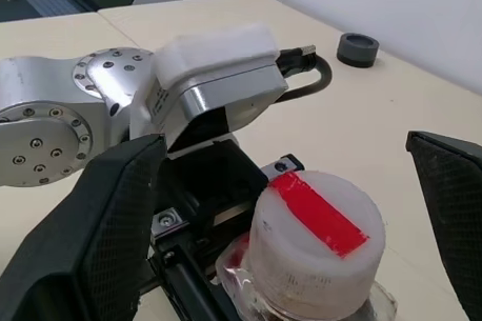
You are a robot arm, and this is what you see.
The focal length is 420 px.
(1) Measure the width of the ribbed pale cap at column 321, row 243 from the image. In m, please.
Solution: I'd put it at 0.039 m.
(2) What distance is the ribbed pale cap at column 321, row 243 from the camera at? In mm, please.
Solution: I'd estimate 114 mm.
